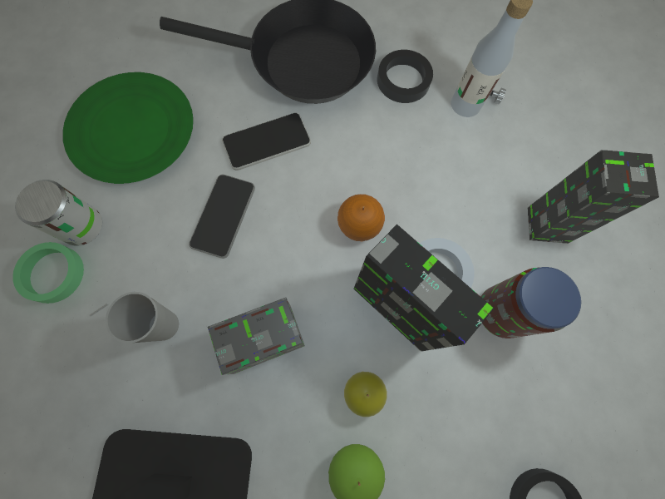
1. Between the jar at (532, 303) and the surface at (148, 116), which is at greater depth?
surface at (148, 116)
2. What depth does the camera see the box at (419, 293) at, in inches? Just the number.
18.2
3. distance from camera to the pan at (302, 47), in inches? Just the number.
31.9
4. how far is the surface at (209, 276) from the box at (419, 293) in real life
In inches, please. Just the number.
14.8
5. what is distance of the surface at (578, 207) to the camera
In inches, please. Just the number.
22.4
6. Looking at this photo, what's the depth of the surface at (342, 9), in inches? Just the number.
31.4
